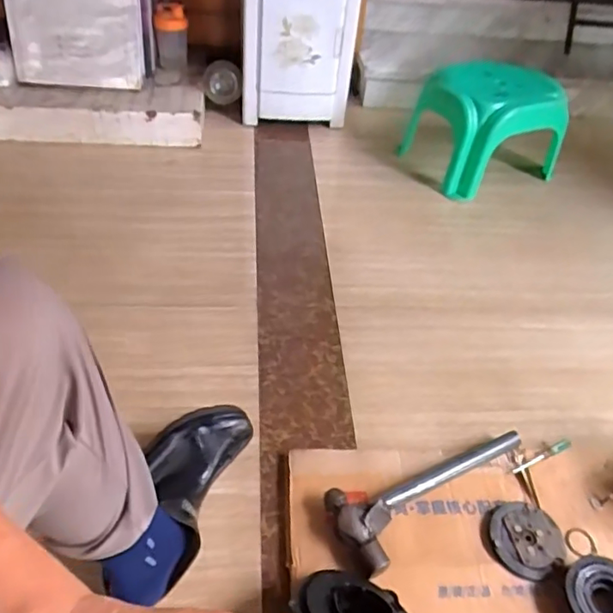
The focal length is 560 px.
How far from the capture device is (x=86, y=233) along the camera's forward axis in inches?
47.24

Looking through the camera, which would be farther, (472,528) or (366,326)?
(366,326)

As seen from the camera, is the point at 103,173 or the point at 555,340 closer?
the point at 555,340

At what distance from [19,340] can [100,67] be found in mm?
1223

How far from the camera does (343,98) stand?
1.58 metres

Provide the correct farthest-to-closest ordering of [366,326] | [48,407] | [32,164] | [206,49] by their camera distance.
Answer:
[206,49] > [32,164] > [366,326] > [48,407]

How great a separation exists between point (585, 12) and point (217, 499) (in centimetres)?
212.9

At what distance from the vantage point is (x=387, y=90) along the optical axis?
1.75 metres

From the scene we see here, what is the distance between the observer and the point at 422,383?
38.69 inches

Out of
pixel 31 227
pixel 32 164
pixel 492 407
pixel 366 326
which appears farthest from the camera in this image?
pixel 32 164

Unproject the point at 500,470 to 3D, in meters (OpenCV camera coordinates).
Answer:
(0.290, 0.247, 0.845)

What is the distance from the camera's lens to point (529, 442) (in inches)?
35.27

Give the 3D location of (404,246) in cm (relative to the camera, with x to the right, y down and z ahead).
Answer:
(22.0, -13.4, 126.2)

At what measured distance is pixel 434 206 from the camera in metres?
1.40

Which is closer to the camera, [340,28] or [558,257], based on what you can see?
[558,257]

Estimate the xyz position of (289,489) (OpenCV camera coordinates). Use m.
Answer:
(-0.024, 0.264, 0.812)

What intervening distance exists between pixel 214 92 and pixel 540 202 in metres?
0.91

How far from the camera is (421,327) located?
1.08 meters

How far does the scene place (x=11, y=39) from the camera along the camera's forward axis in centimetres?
128.4

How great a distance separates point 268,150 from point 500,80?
62.8cm

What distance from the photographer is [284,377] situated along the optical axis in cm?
96.1

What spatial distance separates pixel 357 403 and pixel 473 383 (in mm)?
216

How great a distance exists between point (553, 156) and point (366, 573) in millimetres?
1223
